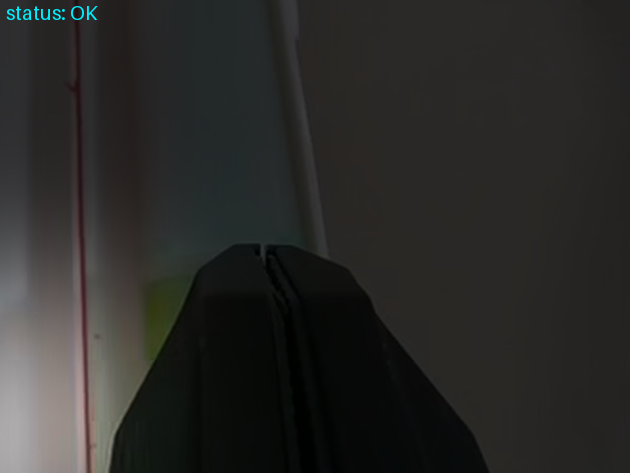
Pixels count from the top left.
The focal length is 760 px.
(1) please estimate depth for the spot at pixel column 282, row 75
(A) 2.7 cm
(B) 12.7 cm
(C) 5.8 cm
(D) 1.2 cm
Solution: B
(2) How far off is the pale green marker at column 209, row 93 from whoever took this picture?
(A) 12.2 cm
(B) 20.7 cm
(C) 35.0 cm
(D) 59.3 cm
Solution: A
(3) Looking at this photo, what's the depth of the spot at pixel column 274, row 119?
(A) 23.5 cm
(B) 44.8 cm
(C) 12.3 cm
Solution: C
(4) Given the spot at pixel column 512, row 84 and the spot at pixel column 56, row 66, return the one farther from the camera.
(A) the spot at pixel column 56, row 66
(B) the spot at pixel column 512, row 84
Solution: B
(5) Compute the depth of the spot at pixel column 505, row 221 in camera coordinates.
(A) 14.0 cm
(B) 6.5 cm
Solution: A
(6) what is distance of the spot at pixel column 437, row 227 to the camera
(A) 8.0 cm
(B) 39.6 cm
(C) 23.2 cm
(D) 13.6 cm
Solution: D
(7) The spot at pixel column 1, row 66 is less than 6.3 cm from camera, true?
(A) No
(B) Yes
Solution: A
